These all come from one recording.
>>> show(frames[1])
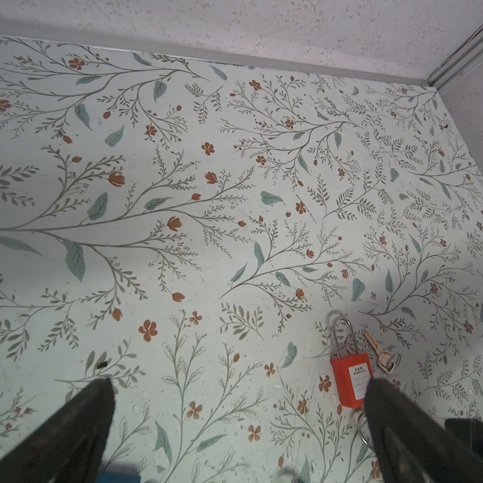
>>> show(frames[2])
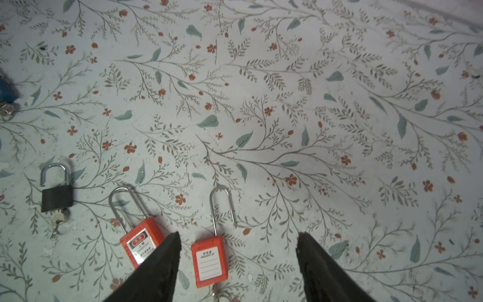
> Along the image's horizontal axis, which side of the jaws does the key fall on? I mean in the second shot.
left
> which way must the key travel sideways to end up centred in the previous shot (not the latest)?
left
